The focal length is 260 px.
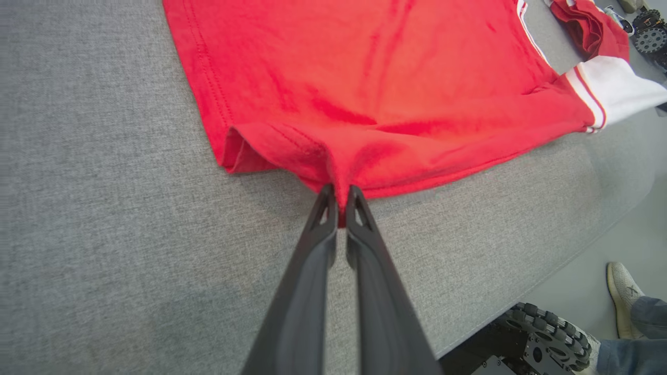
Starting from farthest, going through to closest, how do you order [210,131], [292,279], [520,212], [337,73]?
1. [520,212]
2. [337,73]
3. [210,131]
4. [292,279]

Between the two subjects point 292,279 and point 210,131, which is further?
point 210,131

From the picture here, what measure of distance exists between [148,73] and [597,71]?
41.0 centimetres

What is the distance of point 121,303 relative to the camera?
0.116 m

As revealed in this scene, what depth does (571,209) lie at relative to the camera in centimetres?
27.2

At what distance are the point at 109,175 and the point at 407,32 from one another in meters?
0.248

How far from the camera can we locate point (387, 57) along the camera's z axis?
209 millimetres

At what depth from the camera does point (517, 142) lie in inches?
8.74

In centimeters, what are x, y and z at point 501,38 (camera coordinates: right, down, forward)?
(19.8, -16.7, 28.8)

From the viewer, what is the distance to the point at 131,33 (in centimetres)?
14.8

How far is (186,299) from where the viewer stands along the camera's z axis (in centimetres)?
12.6

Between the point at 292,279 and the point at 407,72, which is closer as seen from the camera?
the point at 292,279

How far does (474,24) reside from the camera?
0.908 ft

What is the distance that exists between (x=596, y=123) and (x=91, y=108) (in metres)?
0.424

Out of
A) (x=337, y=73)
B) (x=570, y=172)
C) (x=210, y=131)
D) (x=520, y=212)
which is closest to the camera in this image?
(x=210, y=131)

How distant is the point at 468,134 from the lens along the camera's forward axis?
214mm

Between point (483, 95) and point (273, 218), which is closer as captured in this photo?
point (273, 218)

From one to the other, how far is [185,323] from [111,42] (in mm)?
165

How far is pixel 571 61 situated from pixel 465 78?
0.971 feet

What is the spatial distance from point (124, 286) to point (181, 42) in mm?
142

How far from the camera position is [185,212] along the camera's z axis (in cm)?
13.4

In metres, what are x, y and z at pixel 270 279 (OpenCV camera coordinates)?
(-0.035, 0.057, 0.143)

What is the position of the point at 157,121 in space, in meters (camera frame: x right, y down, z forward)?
(-0.099, -0.033, 0.140)
